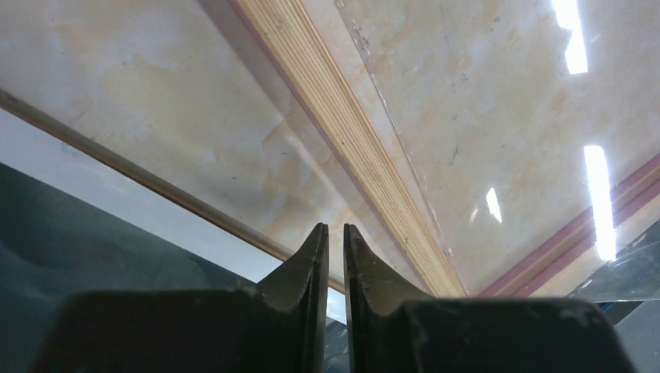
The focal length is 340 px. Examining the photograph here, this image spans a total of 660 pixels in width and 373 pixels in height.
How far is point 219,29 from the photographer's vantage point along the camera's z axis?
114 mm

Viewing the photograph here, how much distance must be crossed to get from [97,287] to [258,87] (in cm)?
10.6

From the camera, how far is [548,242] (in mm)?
253

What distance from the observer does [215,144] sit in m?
0.131

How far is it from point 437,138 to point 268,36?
0.315 feet

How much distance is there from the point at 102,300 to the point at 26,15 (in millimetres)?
108

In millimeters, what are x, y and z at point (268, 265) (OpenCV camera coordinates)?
(-19, 22, 94)

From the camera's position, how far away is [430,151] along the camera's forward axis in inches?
6.80

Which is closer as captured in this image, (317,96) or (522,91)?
(317,96)

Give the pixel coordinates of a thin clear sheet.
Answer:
[497,140]

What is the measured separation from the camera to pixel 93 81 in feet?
0.354

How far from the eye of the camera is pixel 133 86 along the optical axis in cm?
11.3

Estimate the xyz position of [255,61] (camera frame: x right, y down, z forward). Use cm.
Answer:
(-2.9, -4.6, 12.3)

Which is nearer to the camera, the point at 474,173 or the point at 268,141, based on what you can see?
the point at 268,141

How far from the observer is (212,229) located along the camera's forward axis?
0.473 feet

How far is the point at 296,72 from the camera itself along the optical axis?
0.426 feet

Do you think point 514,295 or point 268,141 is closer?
point 268,141

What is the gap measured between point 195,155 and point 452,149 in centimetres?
12.6
